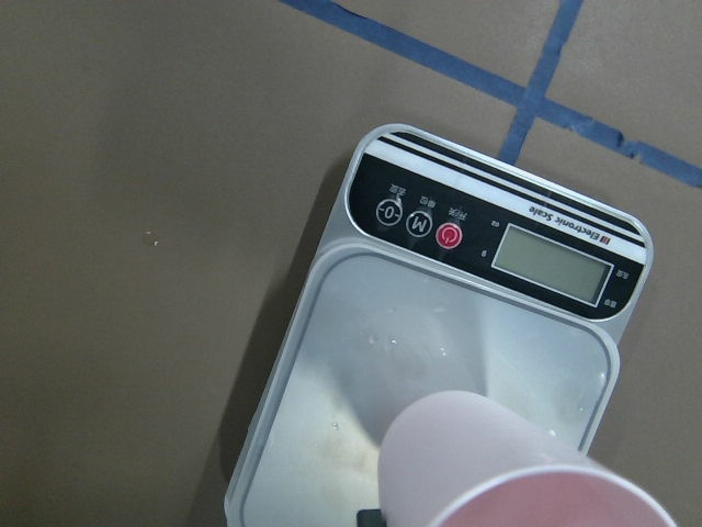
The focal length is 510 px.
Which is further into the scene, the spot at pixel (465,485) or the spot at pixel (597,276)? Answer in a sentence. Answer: Out of the spot at pixel (465,485) and the spot at pixel (597,276), the one further from the camera is the spot at pixel (597,276).
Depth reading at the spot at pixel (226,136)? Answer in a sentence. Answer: Looking through the camera, the spot at pixel (226,136) is about 239 millimeters away.
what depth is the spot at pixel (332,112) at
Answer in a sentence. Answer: The scene depth at the spot at pixel (332,112) is 241 millimeters.
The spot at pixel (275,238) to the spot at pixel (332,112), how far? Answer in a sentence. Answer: The spot at pixel (275,238) and the spot at pixel (332,112) are 66 millimeters apart.
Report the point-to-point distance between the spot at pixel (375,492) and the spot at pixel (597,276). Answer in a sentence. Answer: As the crow flies, the spot at pixel (375,492) to the spot at pixel (597,276) is 146 millimeters.
